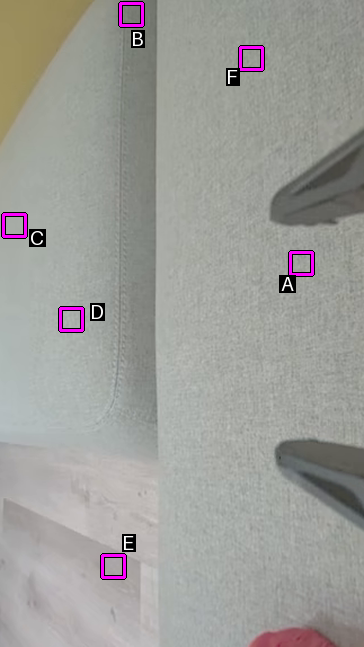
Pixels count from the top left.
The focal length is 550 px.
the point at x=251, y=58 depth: 307 mm
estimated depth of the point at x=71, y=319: 624 mm
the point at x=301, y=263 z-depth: 260 mm
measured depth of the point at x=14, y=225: 816 mm
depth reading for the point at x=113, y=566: 1313 mm
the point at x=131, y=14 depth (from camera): 639 mm
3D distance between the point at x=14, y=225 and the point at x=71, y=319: 262 mm
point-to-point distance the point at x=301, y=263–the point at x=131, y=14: 511 mm
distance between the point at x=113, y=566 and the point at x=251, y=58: 1255 mm
